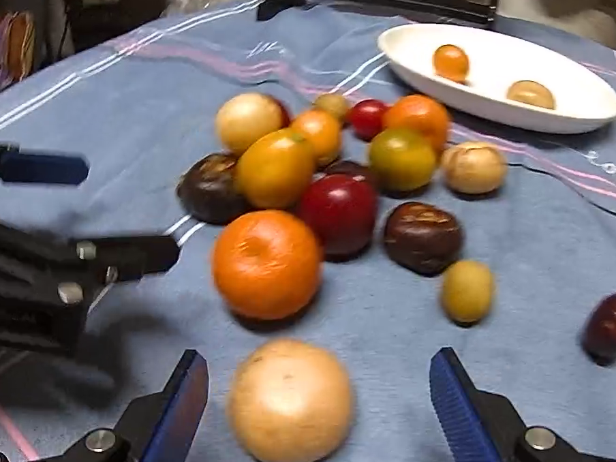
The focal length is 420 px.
the white oval dish distance to camera ... 0.27 m
the big orange est. width ... 0.04 m
foreground pick, the small yellow fruit at pixel [466, 289] vs the tan round fruit at pixel [289, 404] ... The tan round fruit
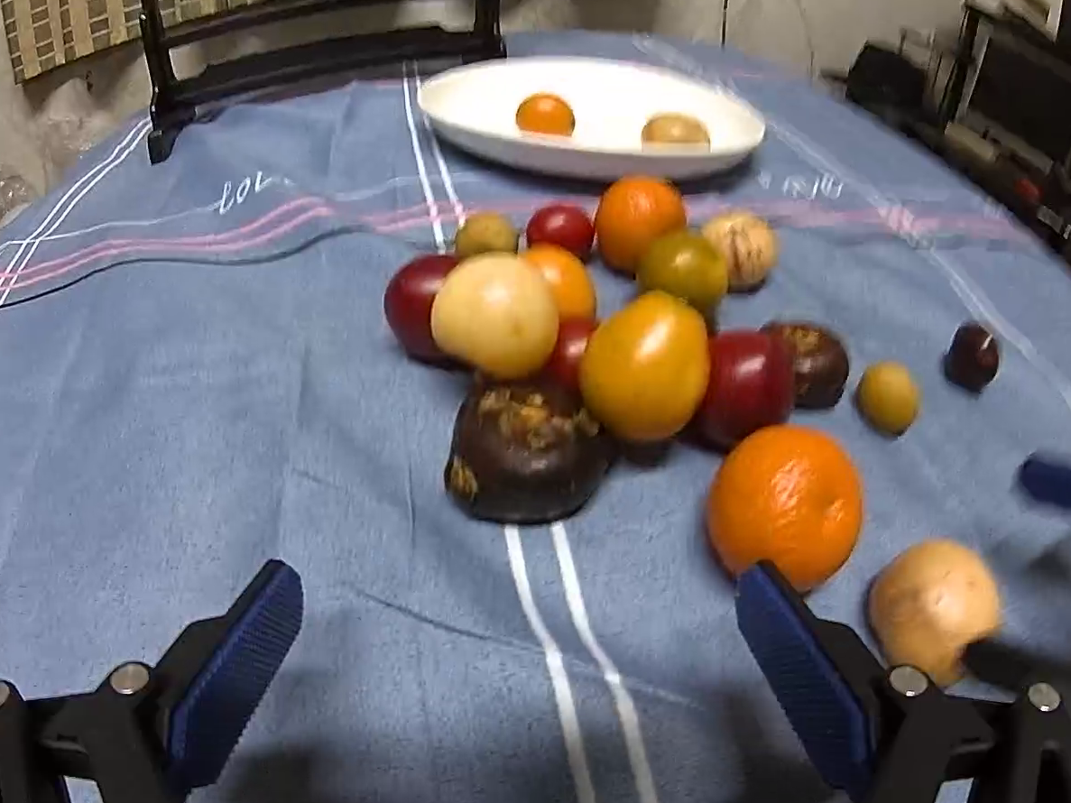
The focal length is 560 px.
the tan round fruit distance to camera ... 0.11 m
the dark mangosteen est. width ... 0.05 m
foreground pick, the white oval dish vs the dark mangosteen ... The dark mangosteen
